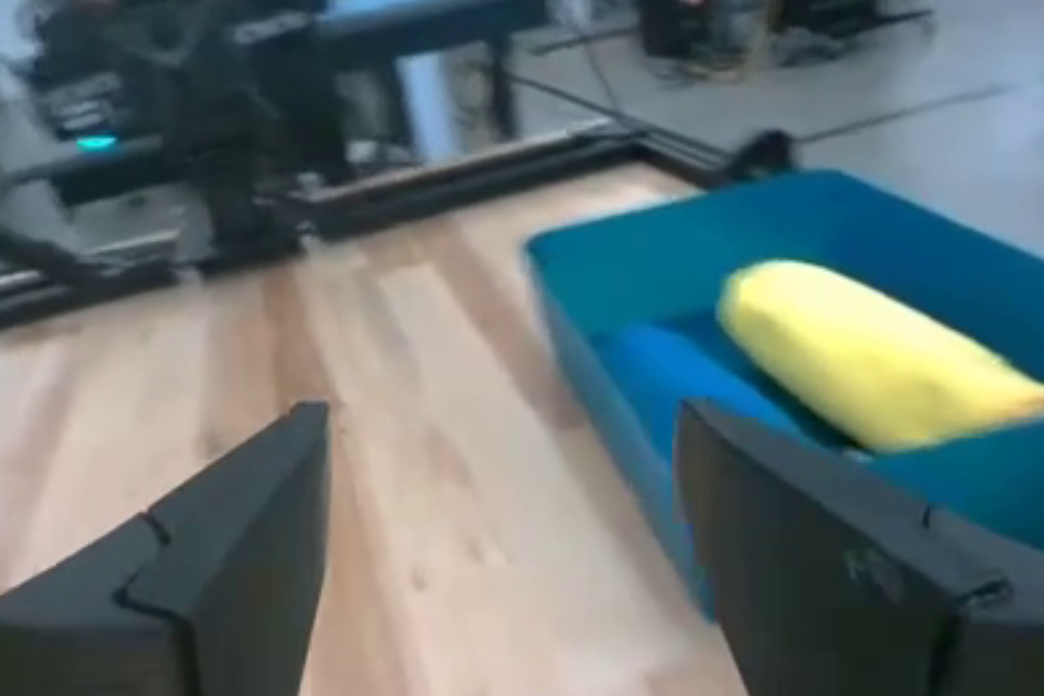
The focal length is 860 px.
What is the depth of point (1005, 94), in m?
3.243
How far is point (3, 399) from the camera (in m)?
0.587
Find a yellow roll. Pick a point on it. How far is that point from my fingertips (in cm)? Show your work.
Where the fingertips would meet: pixel (501, 429), depth: about 10.9 cm
Yellow roll: pixel (899, 381), depth: about 33.7 cm
Forward = object depth - fingertip depth = 33.7 - 10.9 = 22.8 cm
Right of the fingertips: about 17.9 cm
Down from the fingertips: about 2.0 cm
Straight-line distance = sqrt(forward^2 + right^2 + down^2) = sqrt(22.8^2 + 17.9^2 + 2.0^2) = 29.1 cm
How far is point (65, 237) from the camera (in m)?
0.821
